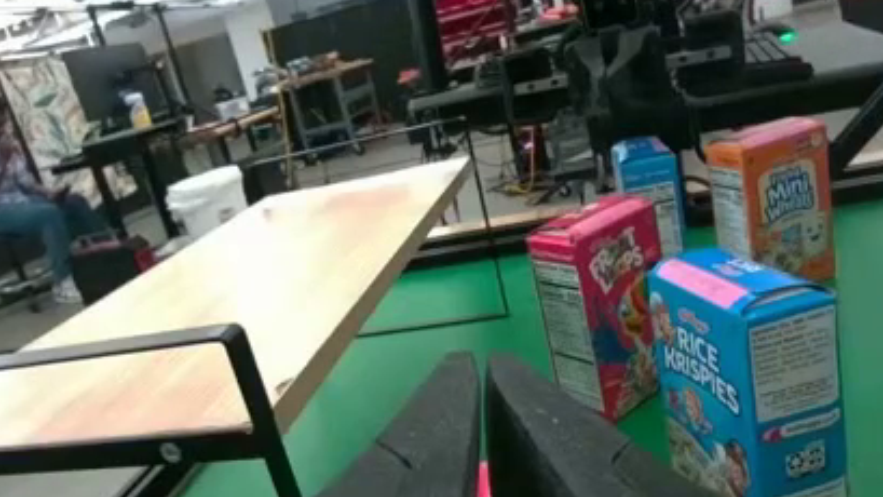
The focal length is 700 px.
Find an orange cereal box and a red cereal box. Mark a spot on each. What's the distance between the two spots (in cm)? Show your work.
Orange cereal box: pixel (767, 163), depth ≈ 50.6 cm
Red cereal box: pixel (594, 249), depth ≈ 40.4 cm
Offset across the image ≈ 16.5 cm
Depth offset = 50.6 - 40.4 = 10.2 cm
Straight-line distance = sqrt(offset across the image^2 + depth offset^2) = sqrt(16.5^2 + 10.2^2) = 19.4 cm
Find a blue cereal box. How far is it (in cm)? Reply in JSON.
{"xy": [743, 318], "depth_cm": 27.1}
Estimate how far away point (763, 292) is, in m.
0.276
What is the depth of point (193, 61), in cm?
486.1
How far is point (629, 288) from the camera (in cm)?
42.3
